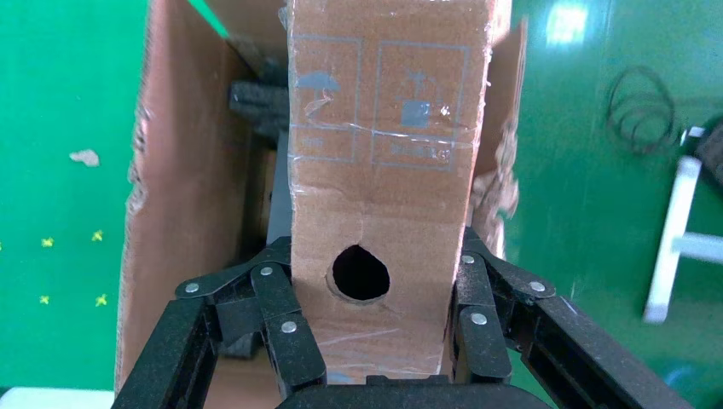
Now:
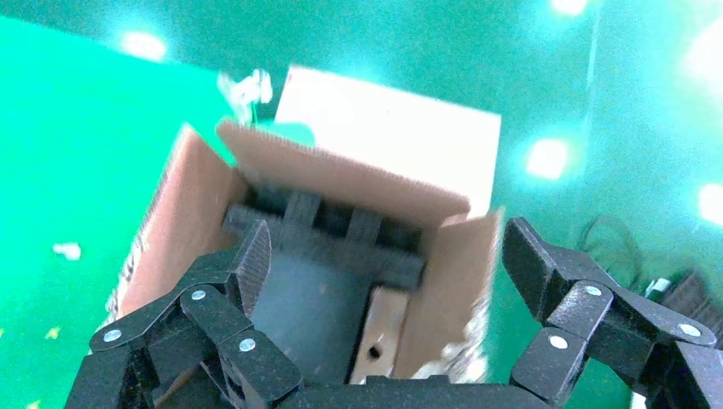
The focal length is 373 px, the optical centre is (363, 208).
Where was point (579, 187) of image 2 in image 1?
[607, 35]
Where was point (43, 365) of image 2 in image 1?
[95, 266]
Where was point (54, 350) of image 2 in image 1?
[102, 251]
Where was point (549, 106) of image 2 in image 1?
out of view
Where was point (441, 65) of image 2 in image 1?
out of view
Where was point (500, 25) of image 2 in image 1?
out of view
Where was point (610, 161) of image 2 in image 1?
[644, 0]
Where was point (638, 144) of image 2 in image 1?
out of view
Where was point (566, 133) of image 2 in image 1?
out of view
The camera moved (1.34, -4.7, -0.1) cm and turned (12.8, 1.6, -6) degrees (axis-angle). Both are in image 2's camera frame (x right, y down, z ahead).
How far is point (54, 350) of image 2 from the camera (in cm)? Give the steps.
In image 1: (102, 251)
Lens distortion: small
With the camera's turn undone = (102, 251) rotated by (-12.8, -1.6, 6) degrees = (66, 310)
Parallax in y = 310 - 350 = -40 px
Pixels from centre = 310 - 208 = 102 px
Depth = (focal length * move down - pixels from centre * move ahead) / parallax = (373 * (-4.7) - 102 * (-0.1)) / (-40) = (-1753.1 - (-10.2)) / (-40) = -1742.9 / (-40) = 43.6 cm
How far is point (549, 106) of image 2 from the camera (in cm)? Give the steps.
In image 1: out of view, so can't triangulate
Estimated depth ≈ 49.9 cm
